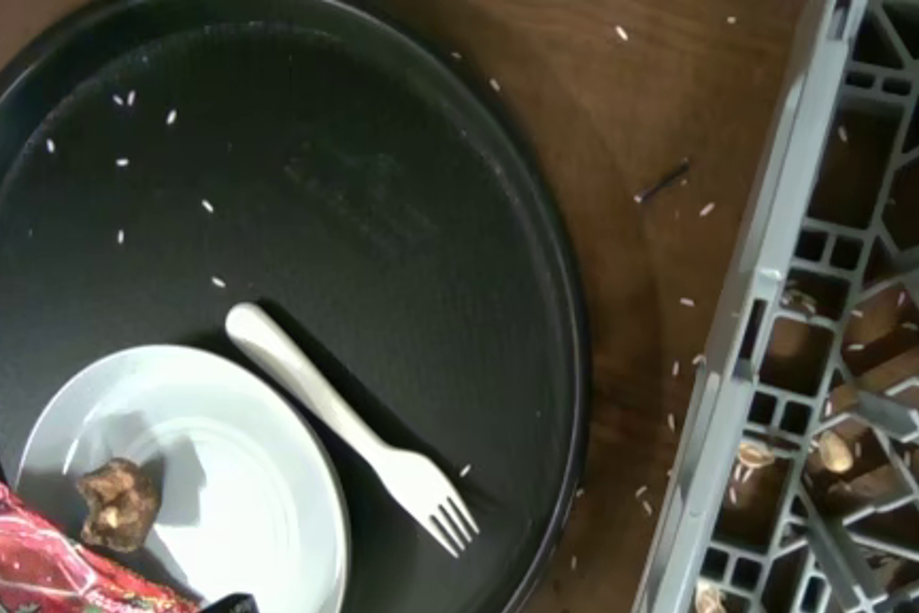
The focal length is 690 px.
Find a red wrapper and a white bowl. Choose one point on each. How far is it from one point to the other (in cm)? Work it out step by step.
Red wrapper: at (90, 605), depth ≈ 34.7 cm
White bowl: at (166, 407), depth ≈ 34.7 cm
Difference across the image ≈ 10.8 cm
Depth difference = 34.7 - 34.7 = 0.0 cm
Total distance = √(difference across the image² + depth difference²) = √(10.8² + 0.0²) = 10.8 cm
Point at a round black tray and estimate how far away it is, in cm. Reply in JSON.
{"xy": [379, 226], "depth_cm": 32.1}
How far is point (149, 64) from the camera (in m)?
0.34
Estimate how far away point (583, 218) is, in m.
0.30
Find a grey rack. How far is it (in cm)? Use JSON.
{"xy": [917, 75], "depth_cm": 25.7}
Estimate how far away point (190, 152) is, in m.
0.34
